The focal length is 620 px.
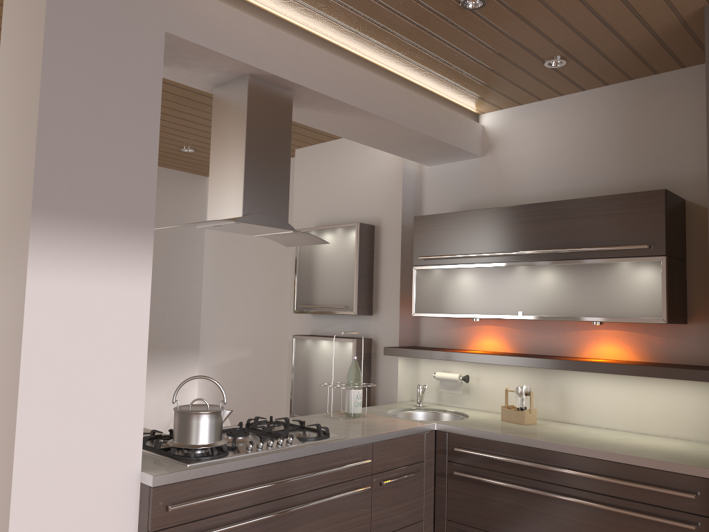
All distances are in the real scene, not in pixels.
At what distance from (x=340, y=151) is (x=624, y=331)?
2252 mm

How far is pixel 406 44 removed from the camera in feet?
9.33

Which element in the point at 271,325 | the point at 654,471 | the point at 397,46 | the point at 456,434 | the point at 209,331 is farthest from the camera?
the point at 209,331

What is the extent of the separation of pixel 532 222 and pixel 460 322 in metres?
0.88

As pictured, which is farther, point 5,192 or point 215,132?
point 215,132

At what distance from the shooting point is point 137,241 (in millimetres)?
2074

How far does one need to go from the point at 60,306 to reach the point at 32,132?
54cm

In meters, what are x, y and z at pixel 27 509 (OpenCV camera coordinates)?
(-0.95, 0.71, 1.79)

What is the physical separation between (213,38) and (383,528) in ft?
7.34

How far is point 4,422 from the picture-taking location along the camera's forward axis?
6.04 ft

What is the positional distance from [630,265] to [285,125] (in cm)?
169

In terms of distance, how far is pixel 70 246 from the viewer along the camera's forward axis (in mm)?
1909

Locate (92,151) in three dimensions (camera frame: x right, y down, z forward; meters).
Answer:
(-0.84, -0.37, 1.97)

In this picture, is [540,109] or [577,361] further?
[540,109]

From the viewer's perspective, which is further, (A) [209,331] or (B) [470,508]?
(A) [209,331]

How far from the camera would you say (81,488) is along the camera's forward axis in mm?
1910

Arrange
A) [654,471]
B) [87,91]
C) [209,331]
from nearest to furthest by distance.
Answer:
1. [87,91]
2. [654,471]
3. [209,331]

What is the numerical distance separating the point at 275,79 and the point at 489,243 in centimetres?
145

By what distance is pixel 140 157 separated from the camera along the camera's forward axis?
2.09 metres

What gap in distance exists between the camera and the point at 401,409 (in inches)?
143

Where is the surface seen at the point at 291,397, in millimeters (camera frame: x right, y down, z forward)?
(-442, 913, 4284)

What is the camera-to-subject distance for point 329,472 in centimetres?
255

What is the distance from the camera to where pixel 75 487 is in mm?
1896
